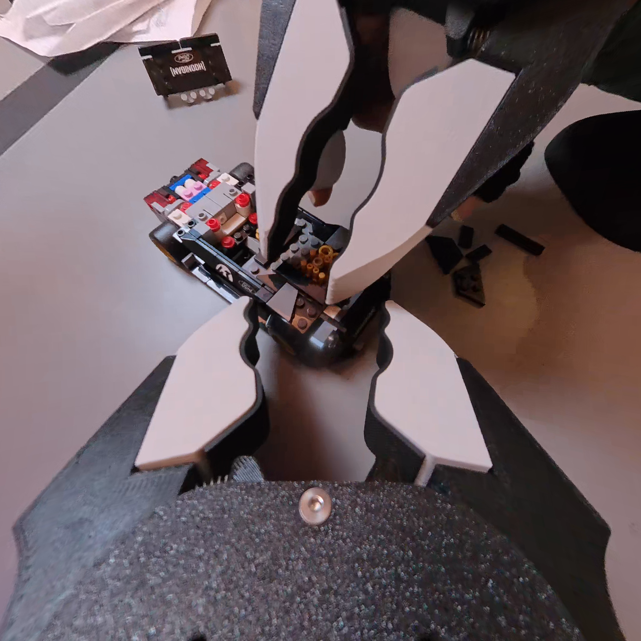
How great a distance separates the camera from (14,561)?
0.115m

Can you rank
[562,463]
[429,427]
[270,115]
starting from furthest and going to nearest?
[562,463]
[270,115]
[429,427]

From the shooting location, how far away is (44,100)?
235 mm

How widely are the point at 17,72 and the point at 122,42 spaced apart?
99mm

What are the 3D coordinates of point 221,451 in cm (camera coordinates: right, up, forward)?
(-2.3, -3.1, 6.4)

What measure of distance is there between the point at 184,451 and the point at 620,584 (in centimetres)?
19.2

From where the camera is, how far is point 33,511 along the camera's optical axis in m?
0.120

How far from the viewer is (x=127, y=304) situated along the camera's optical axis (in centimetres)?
16.3

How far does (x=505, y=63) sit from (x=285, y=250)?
0.109m

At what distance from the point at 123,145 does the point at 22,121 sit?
0.093 metres

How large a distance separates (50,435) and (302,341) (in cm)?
13.5

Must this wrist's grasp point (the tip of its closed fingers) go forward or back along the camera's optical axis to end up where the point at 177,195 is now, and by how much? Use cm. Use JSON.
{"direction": "forward", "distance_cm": 2.5}

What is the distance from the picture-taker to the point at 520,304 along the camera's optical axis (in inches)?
6.70

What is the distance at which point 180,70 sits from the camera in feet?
0.734

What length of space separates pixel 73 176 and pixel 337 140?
208 mm

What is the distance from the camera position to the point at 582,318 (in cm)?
16.7

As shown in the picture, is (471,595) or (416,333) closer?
(471,595)

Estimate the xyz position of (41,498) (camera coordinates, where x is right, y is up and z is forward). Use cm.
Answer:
(-12.1, -7.7, 11.6)

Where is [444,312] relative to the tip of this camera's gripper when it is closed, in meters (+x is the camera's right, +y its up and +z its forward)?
(0.078, -0.004, 0.024)

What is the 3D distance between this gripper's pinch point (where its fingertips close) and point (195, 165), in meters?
0.130

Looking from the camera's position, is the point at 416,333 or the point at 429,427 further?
the point at 416,333

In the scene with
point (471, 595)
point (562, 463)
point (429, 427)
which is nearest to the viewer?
point (471, 595)

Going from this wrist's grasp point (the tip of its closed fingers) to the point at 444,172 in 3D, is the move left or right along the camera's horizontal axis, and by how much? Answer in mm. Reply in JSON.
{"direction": "right", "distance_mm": 39}

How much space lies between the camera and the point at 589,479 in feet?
0.437

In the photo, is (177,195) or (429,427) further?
(177,195)

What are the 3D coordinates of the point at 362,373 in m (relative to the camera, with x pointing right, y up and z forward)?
(0.024, -0.030, 0.152)

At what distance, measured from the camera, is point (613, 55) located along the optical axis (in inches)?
4.94
